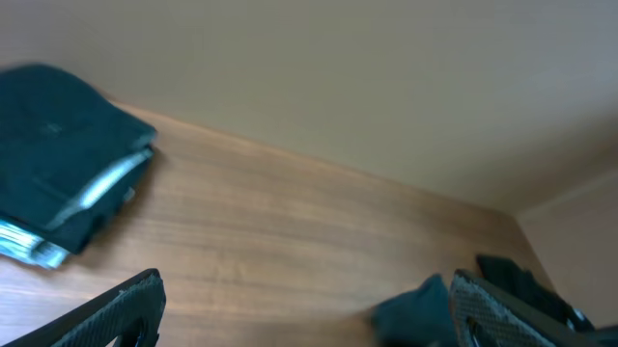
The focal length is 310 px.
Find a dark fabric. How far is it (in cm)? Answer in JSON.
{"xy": [514, 280], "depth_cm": 77.2}
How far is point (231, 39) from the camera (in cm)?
52.1
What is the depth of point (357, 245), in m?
0.661
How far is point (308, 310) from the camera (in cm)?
52.4
